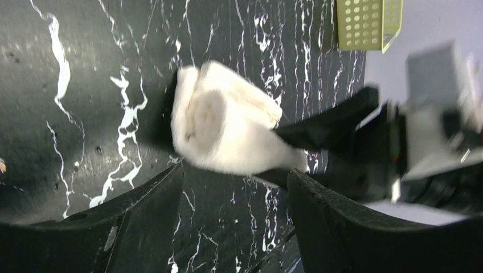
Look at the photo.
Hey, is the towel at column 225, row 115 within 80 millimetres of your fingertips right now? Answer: Yes
